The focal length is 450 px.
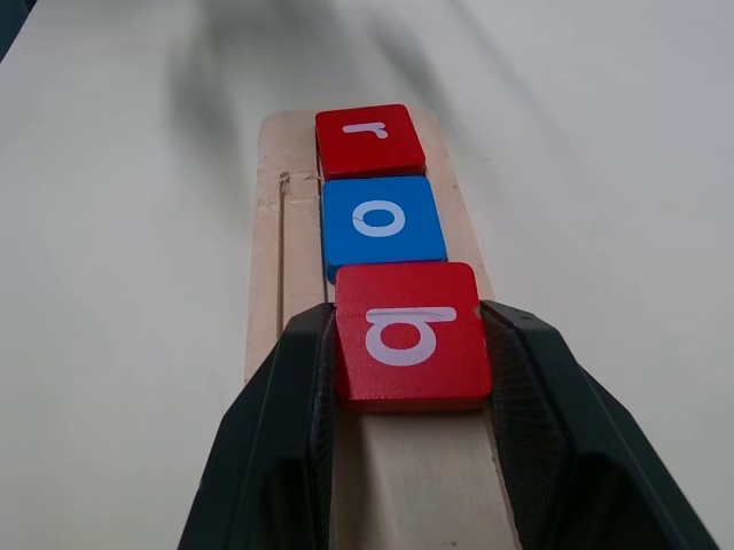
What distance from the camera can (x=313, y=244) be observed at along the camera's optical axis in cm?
12.2

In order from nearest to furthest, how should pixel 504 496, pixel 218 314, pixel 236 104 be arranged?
1. pixel 504 496
2. pixel 218 314
3. pixel 236 104

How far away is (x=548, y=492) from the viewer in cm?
6.5

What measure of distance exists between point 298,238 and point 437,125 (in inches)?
2.83

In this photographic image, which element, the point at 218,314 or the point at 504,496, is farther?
the point at 218,314

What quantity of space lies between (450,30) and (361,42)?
4.2cm

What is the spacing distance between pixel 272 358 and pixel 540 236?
0.091 m

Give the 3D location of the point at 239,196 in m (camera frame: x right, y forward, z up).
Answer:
(-0.039, 0.144, 0.025)

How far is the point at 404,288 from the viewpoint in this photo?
0.327 feet

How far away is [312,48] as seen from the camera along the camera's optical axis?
20.0 cm

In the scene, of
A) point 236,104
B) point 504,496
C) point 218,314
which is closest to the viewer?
point 504,496

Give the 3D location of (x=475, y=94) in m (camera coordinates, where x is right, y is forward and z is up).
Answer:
(0.045, 0.180, 0.072)

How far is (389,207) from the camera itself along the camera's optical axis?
0.116 m

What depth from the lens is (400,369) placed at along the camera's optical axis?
0.087 meters

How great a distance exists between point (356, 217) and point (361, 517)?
2.65 inches

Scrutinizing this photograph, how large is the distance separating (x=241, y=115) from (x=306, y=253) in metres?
0.081

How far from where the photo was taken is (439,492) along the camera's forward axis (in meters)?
0.084

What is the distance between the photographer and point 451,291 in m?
0.099

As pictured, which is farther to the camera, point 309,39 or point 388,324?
point 309,39

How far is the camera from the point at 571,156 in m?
0.157

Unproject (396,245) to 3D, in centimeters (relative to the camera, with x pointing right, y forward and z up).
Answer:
(0.8, 11.0, 0.7)

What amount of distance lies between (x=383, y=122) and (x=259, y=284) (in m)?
0.060

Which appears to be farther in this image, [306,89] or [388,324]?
[306,89]
